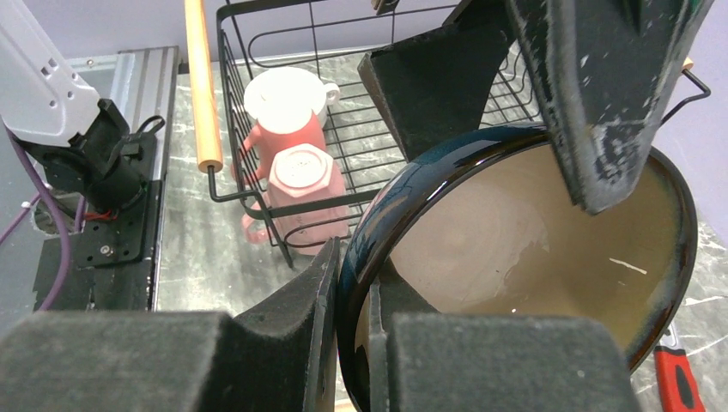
depth gap the spot at (694, 164) vs the spot at (376, 243) - 41 cm.
depth gap the spot at (21, 146) vs the spot at (456, 161) - 25 cm.
depth gap the spot at (279, 116) vs the spot at (574, 370) - 37 cm.
real distance the spot at (456, 161) to the spot at (376, 243) - 3 cm.
viewer distance to the spot at (5, 190) - 48 cm.
